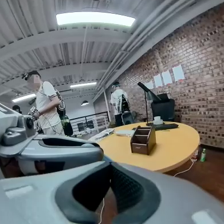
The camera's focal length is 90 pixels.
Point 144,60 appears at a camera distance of 7.3 feet.
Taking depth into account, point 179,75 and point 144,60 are 3.7 feet apart.
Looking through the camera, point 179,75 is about 4.7 feet away.
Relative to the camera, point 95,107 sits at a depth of 17.3 feet.
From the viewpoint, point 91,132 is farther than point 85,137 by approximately 2.4 feet.
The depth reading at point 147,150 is 1.3 feet.
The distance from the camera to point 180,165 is 0.9 feet.
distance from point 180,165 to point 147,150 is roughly 0.6 feet
